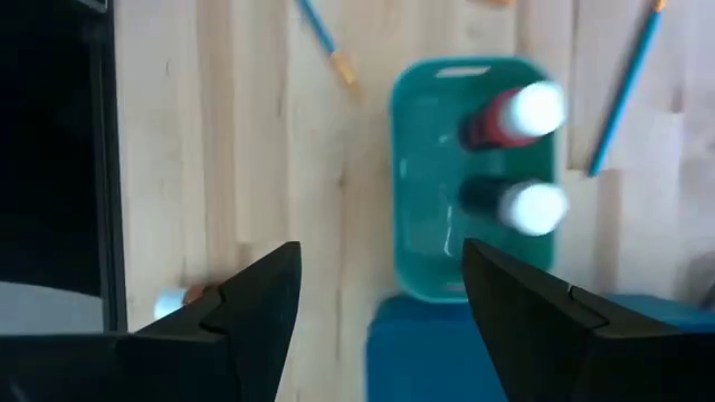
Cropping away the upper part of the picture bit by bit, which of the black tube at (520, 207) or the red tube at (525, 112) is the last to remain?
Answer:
the black tube
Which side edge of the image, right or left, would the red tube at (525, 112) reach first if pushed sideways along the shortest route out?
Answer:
right
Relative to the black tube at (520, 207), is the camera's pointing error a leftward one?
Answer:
yes
